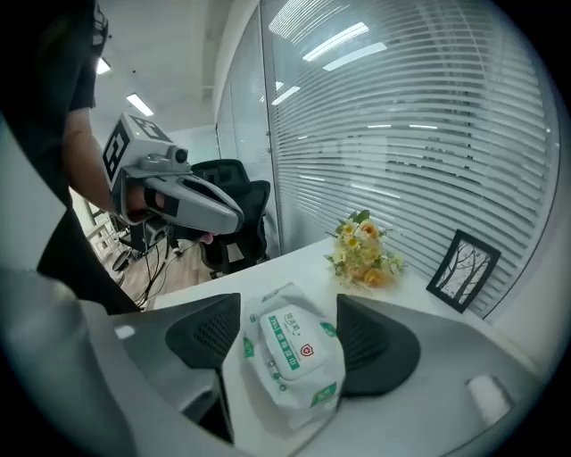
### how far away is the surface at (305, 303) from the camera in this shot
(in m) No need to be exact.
0.21

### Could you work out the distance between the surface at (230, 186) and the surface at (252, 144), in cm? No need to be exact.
81

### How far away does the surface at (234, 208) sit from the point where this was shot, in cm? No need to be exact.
14

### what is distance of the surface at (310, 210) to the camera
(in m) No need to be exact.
0.70

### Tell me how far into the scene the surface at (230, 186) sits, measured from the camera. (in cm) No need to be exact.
56

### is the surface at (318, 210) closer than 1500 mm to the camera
yes

